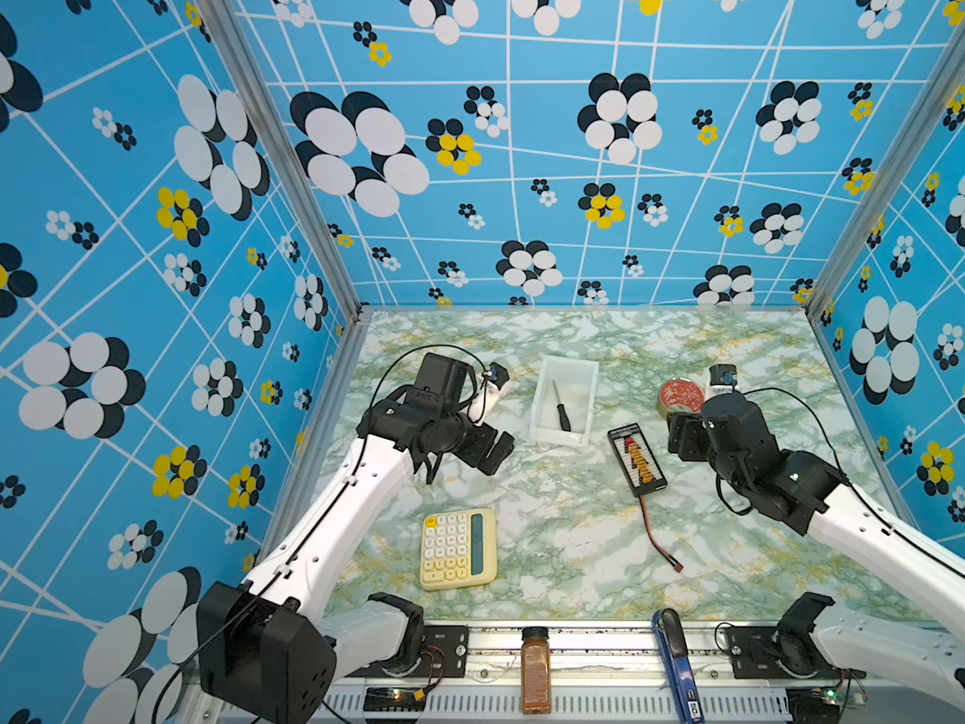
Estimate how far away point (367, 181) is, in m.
0.997
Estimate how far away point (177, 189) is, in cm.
70.1
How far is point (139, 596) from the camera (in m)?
0.646
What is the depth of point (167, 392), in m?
0.693
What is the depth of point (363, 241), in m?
1.116
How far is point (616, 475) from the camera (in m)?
0.942
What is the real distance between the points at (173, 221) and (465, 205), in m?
0.523
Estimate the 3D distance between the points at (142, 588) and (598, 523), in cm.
68.0
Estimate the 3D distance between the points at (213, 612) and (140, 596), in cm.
39.5
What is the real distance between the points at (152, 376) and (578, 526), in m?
0.696
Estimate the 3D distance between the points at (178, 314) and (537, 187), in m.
0.673
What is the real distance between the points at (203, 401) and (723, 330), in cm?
106.4
